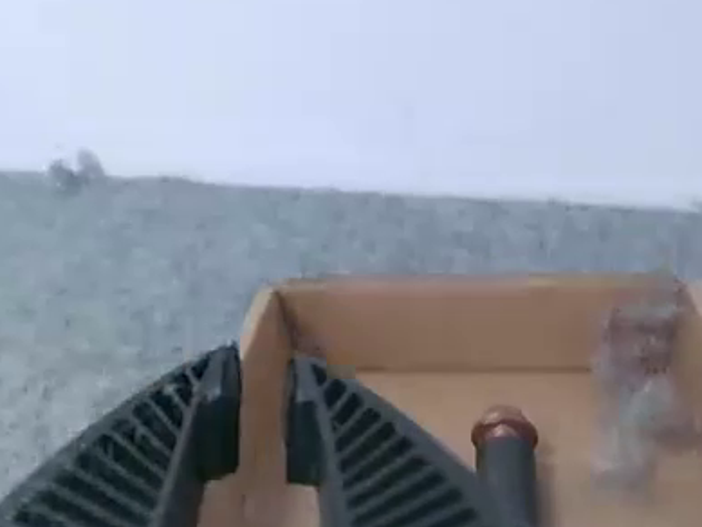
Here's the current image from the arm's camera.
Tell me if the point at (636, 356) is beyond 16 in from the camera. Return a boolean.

false

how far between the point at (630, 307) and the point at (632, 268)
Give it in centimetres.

Between the point at (630, 307) and the point at (632, 268), the distance is 8.5 cm.

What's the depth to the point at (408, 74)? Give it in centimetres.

From the lens, the point at (408, 74) is about 42.9 cm away.

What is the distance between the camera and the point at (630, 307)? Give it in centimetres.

From the lens, the point at (630, 307) is about 29.3 cm away.

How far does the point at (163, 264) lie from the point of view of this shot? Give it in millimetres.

The point at (163, 264) is at a depth of 422 mm.

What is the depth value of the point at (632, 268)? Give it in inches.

Relative to the camera, the point at (632, 268) sits at a depth of 14.6 in.

